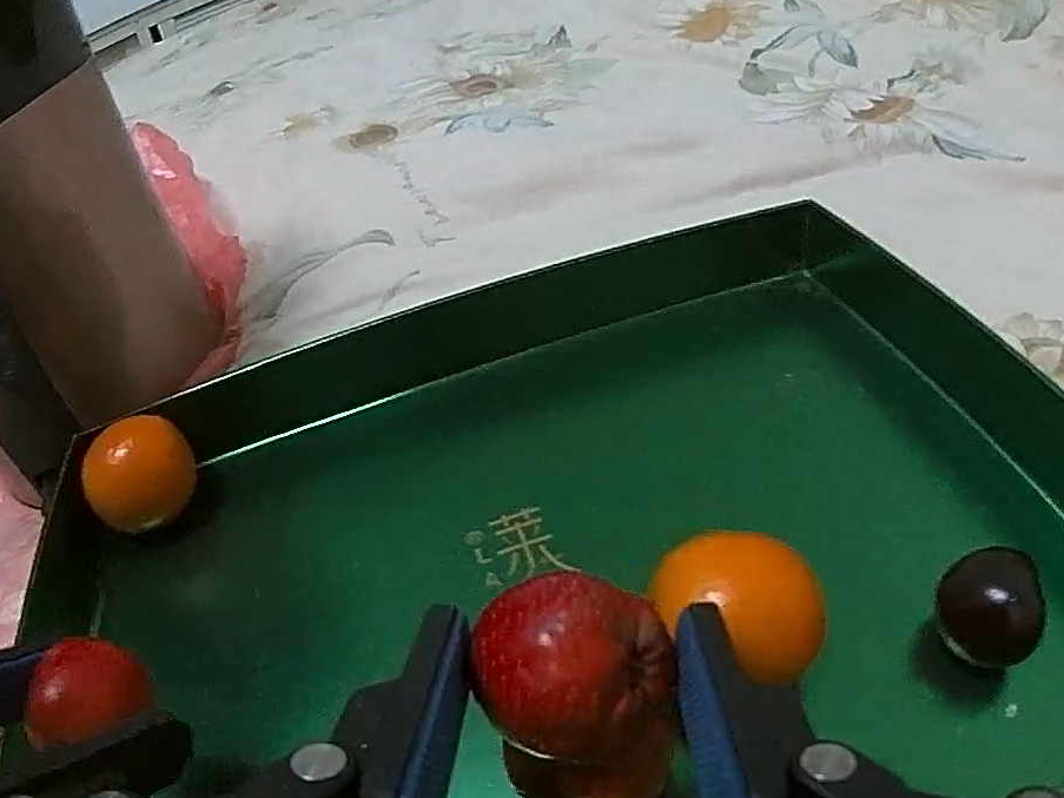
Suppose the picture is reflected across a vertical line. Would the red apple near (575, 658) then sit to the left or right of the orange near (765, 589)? Right.
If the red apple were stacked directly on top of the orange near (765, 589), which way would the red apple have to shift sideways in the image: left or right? Right.
